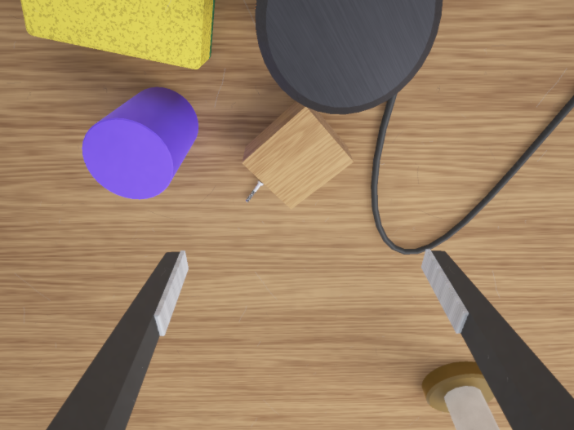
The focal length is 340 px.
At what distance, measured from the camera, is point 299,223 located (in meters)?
0.313

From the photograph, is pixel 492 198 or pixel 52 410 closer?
pixel 492 198

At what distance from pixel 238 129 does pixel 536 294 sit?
0.358 metres

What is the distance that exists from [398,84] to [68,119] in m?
0.245

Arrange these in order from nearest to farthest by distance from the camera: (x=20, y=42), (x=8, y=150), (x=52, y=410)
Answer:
(x=20, y=42) < (x=8, y=150) < (x=52, y=410)

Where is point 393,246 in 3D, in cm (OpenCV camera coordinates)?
(10.1, 2.9, 32.2)

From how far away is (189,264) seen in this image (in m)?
0.339

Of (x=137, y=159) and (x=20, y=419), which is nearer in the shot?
(x=137, y=159)

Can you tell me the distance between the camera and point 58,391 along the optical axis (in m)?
0.461

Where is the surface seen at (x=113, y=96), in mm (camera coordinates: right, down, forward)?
(-127, -86, 249)

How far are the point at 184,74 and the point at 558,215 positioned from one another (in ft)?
1.123

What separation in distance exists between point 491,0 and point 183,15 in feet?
0.631

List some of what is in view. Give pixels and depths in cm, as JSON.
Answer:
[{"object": "cylinder", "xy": [141, 143], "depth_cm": 19.3}, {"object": "can", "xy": [345, 46], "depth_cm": 12.2}, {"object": "block", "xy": [296, 154], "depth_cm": 24.2}, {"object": "bolt", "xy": [254, 190], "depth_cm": 28.9}]

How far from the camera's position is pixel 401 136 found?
0.879 feet

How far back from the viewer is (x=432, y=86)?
0.812 ft

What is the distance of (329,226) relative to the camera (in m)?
0.315

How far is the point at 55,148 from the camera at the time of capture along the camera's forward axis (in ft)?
0.888

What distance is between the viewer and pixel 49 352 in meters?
0.415
